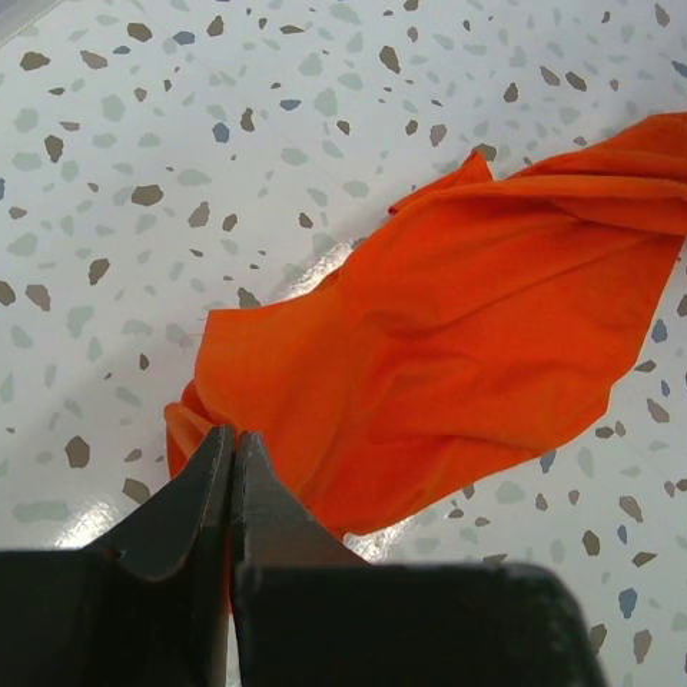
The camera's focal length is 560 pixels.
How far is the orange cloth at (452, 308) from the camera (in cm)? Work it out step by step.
Physical span: about 18.2 cm
Edge pixels: (392, 208), (540, 453)
Span in pixels = sqrt((540 - 392)^2 + (453 - 208)^2) = 286 px
Distance = focal length * physical span / span in pixels = 560 * 18.2 / 286 = 35.6 cm
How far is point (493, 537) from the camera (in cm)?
35.6
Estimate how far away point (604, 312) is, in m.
0.381
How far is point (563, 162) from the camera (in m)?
0.405
